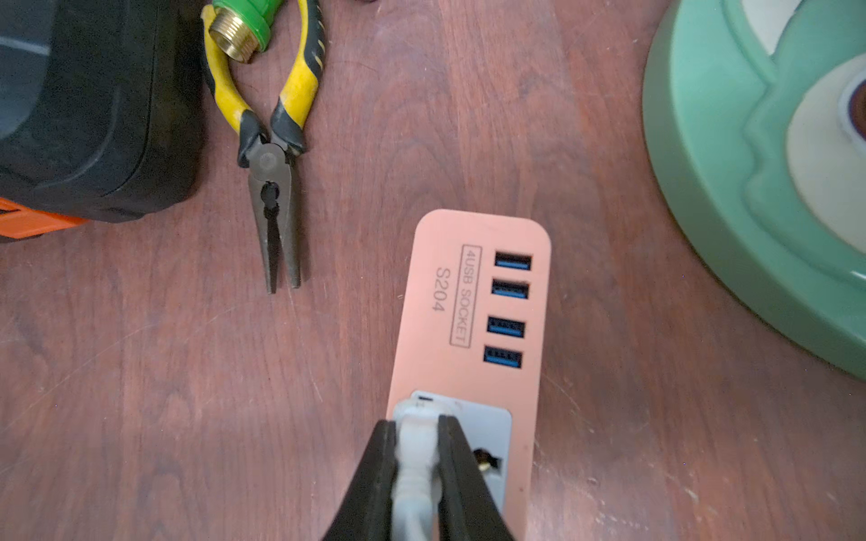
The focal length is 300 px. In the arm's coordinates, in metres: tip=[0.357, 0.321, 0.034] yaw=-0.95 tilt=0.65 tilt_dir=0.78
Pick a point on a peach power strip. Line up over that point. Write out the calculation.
Peach power strip: pixel (467, 361)
Where the gripper would land: (422, 439)
Offset right in the picture ≈ 0.015 m
Offset up in the picture ≈ 0.023 m
Picture right, in the arm's axes = (cos(yaw), sin(yaw)) = (cos(-0.95), sin(-0.95)) = (0.582, -0.813)
Picture up, in the arm's axes = (-sin(yaw), cos(yaw)) = (0.813, 0.582)
Move = offset right · picture right + offset up · picture up = 0.015 · (0.582, -0.813) + 0.023 · (0.813, 0.582) = (0.027, 0.001) m
New position = tip + move = (0.357, 0.321) + (0.027, 0.001) = (0.384, 0.322) m
Length of the move = √(0.027² + 0.001²) = 0.027 m
Lined up to begin with (within 0.02 m)? 0.027 ≥ 0.02, so no
